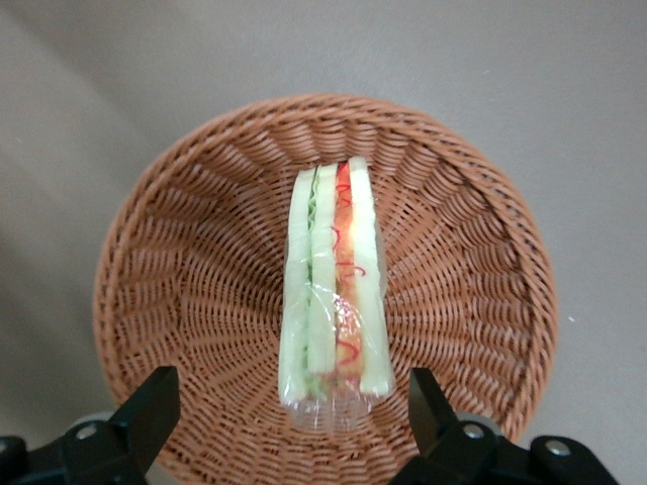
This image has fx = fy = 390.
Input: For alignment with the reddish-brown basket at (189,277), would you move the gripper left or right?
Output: The reddish-brown basket at (189,277) is positioned to the gripper's left.
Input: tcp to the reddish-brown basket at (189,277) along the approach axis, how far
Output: Moving straight along its axis, the tool tip reaches the level of the reddish-brown basket at (189,277) after 12.7 centimeters.
